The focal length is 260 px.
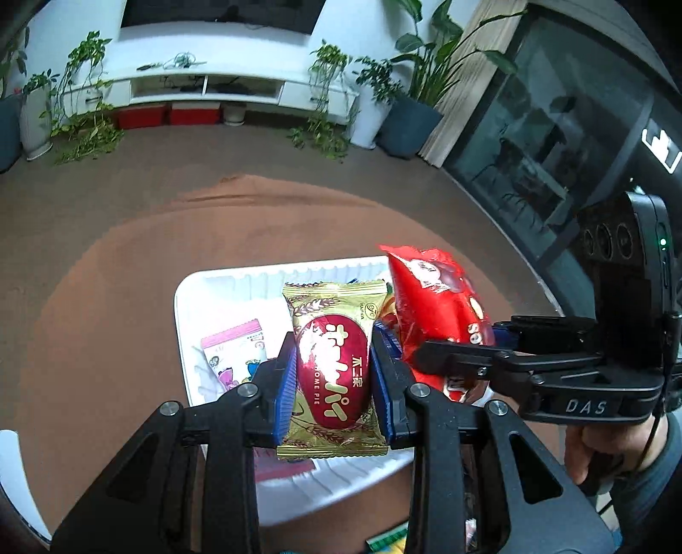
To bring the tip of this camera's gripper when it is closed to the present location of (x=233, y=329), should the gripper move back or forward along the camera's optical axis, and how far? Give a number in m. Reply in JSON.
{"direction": "forward", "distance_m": 0.070}

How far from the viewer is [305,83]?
1.293 meters

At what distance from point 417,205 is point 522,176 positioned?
1.280 m

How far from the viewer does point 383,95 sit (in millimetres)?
1490

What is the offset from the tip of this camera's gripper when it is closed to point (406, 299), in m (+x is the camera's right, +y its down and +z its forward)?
(0.044, -0.019, 0.023)

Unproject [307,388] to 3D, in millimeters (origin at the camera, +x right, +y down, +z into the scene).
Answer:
(-11, 48, 101)

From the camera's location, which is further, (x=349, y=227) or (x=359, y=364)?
(x=349, y=227)

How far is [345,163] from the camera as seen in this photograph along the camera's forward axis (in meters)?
1.578

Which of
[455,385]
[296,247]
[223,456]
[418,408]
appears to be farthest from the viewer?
[296,247]

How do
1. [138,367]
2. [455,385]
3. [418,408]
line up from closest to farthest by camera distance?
[418,408]
[455,385]
[138,367]

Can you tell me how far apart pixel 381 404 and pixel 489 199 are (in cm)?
262.3

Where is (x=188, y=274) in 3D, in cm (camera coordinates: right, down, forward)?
(-15.8, 0.1, 25.7)

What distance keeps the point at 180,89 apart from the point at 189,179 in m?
0.774

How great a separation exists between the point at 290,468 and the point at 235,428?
0.457 feet

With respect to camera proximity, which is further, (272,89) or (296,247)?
(272,89)

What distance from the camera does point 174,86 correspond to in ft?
3.677

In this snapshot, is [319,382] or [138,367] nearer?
[319,382]

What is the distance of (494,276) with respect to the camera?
1464mm

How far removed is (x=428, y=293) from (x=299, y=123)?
1859 millimetres

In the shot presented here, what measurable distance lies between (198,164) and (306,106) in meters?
0.778

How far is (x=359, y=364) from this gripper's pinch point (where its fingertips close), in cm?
2.8

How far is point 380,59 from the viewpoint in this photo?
4.754 feet

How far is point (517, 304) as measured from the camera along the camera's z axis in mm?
1391

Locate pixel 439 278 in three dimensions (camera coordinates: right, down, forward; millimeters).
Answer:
(64, 3, 152)

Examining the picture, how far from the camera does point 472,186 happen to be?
2.195 m

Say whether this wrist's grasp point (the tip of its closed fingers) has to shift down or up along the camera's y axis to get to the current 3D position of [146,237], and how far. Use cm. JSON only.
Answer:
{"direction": "up", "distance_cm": 7.8}

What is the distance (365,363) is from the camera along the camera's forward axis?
4.17 inches
